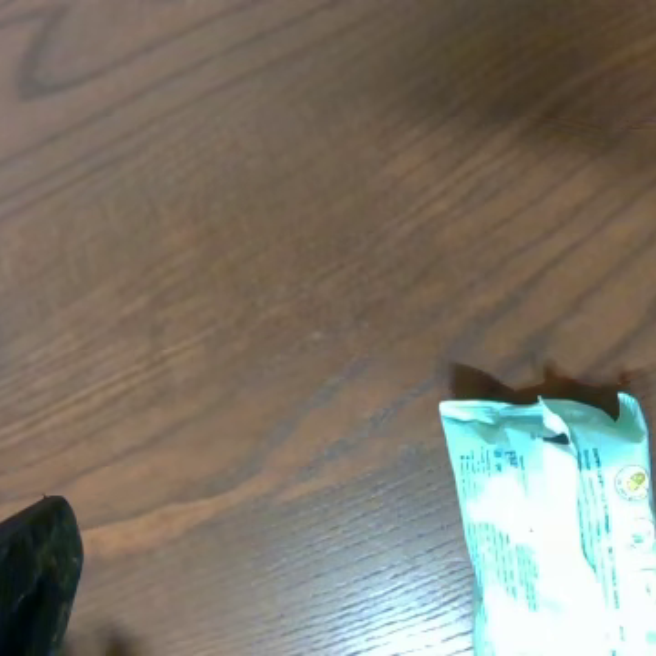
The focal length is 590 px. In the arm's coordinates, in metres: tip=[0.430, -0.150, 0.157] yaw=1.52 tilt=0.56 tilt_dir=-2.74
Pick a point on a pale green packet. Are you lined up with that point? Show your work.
Pale green packet: at (553, 463)
Where the gripper would land: (459, 438)
Gap right in the picture ≈ 0.035 m
Gap up in the picture ≈ -0.007 m
Picture right, in the arm's axes = (cos(yaw), sin(yaw)) = (cos(1.52), sin(1.52)) = (0.051, 0.999)
Picture up, in the arm's axes = (-sin(yaw), cos(yaw)) = (-0.999, 0.051)
Move = gap right · picture right + gap up · picture up = 0.035 · (0.051, 0.999) + (-0.007) · (-0.999, 0.051) = (0.009, 0.035) m
Goal = tip + move = (0.430, -0.150) + (0.009, 0.035) = (0.439, -0.115) m
Length of the move = √(0.009² + 0.035²) = 0.036 m
Lined up (within 0.02 m)? 0.036 ≥ 0.02, so no
